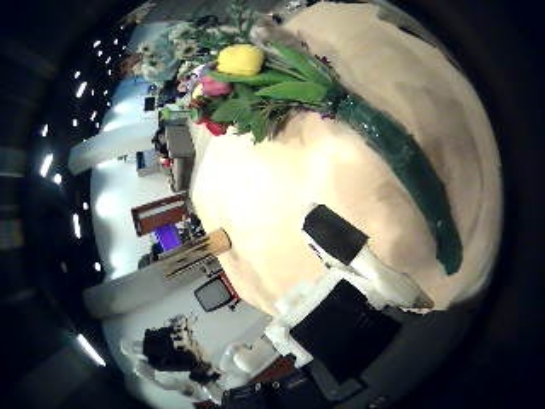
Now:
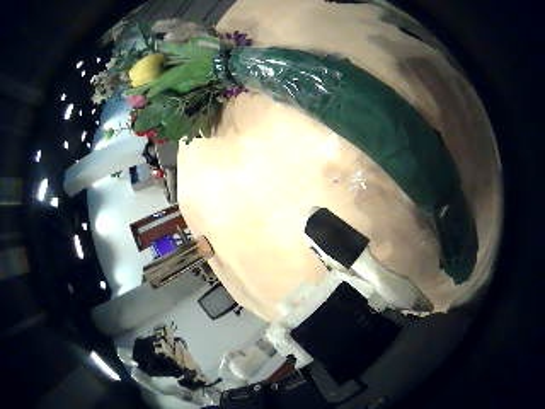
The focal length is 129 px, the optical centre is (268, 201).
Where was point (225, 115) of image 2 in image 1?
[291, 125]
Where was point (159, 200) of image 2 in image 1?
[162, 187]
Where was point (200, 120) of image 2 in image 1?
[272, 125]
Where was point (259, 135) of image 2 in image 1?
[327, 153]
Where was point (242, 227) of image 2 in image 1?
[284, 225]
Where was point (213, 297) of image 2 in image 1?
[209, 289]
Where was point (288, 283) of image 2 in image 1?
[318, 276]
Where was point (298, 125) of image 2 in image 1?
[363, 156]
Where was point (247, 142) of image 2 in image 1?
[313, 155]
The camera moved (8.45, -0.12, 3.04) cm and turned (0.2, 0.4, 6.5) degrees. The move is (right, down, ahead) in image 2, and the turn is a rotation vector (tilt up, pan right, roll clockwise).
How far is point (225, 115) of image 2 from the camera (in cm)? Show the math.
Match in image 1: (291, 125)
Lens distortion: too large to triangulate
Depth ≈ 16.3 cm
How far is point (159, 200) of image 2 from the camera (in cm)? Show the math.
Match in image 1: (162, 187)
Lens distortion: too large to triangulate
Depth ≈ 332.1 cm
